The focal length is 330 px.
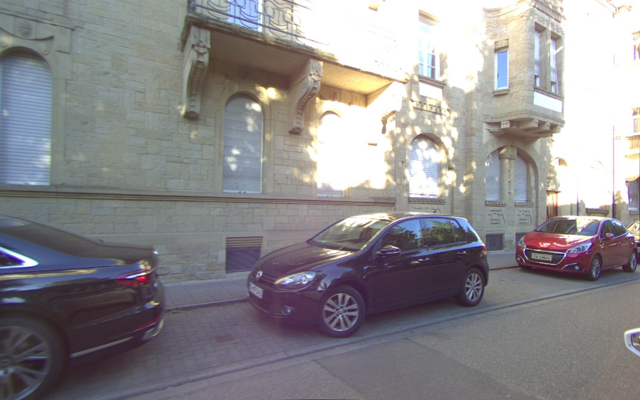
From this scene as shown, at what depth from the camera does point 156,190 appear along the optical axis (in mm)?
6097

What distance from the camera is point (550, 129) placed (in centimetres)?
1150

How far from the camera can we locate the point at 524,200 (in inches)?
513

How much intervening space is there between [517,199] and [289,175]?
9947mm

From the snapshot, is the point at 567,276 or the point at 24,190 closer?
the point at 24,190

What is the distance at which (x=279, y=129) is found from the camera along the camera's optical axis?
7490 mm

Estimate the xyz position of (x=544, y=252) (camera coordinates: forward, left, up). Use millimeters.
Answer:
(8053, -5446, -1172)

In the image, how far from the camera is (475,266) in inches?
226

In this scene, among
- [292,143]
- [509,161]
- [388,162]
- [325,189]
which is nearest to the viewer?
[292,143]

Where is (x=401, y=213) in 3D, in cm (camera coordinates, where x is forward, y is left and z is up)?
(984, -236, -32)

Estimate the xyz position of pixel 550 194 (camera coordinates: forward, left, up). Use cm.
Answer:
(1497, -1039, 33)

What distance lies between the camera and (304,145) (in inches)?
305

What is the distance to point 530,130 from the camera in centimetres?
1139

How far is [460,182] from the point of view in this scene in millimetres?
11051

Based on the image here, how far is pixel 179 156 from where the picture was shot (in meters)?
6.36

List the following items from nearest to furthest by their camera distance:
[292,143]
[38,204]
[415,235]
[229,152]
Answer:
[415,235]
[38,204]
[229,152]
[292,143]

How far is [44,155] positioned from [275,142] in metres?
4.10

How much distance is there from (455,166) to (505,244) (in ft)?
11.7

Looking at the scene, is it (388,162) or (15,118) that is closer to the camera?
(15,118)

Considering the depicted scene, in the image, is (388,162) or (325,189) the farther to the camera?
(388,162)

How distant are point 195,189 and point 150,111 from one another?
1598mm

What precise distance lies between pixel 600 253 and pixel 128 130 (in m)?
10.8

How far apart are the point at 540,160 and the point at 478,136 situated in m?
4.04
